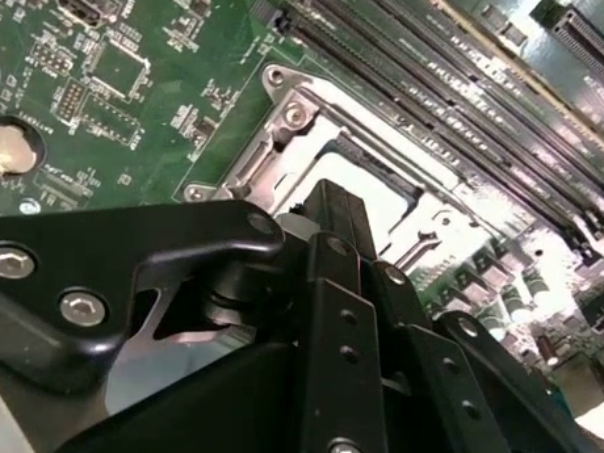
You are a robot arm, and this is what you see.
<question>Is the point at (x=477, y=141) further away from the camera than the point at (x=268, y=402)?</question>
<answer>Yes.</answer>
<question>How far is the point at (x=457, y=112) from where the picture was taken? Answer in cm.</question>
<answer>Approx. 17.9 cm.</answer>
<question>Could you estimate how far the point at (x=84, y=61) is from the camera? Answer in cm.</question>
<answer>Approx. 17.8 cm.</answer>
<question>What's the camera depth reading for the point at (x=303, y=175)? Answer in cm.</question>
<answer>Approx. 18.9 cm.</answer>
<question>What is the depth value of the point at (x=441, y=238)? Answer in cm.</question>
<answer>Approx. 20.4 cm.</answer>
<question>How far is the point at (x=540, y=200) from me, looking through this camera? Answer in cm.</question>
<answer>Approx. 19.4 cm.</answer>
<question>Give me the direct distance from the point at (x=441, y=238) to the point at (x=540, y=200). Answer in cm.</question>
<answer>Approx. 3.8 cm.</answer>
